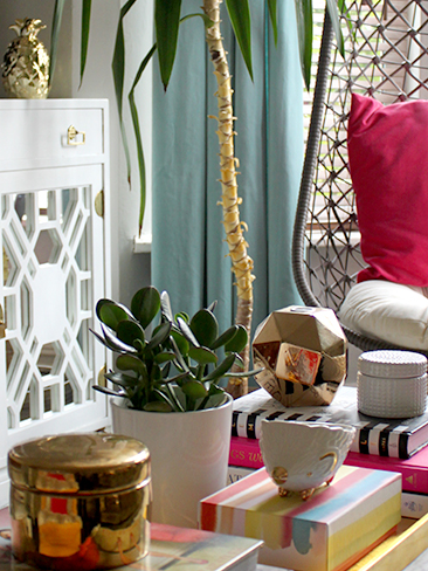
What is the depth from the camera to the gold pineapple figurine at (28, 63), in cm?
231.8
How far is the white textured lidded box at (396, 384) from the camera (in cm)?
106.8
